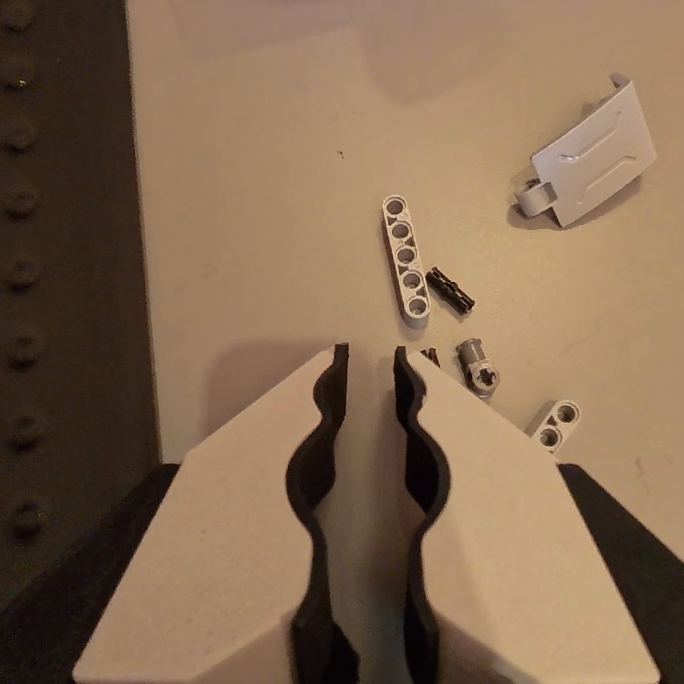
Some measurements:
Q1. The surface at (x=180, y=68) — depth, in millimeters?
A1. approx. 210 mm

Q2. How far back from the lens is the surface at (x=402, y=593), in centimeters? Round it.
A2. approx. 14 cm

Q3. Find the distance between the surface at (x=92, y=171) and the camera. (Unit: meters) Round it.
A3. approx. 0.18 m

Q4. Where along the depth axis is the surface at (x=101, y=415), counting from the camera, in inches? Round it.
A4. approx. 6 in

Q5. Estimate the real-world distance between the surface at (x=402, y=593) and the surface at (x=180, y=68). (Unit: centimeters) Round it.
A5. approx. 18 cm

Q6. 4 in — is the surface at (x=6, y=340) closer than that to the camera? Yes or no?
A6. no

